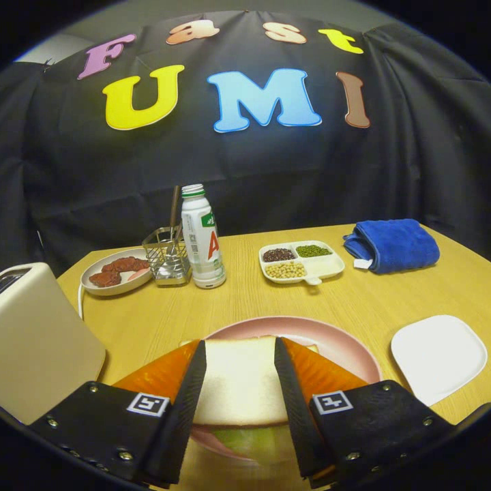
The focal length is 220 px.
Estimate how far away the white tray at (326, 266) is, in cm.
44.3
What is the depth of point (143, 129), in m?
0.583
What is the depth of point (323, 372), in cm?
9.3
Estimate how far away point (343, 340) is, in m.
0.218
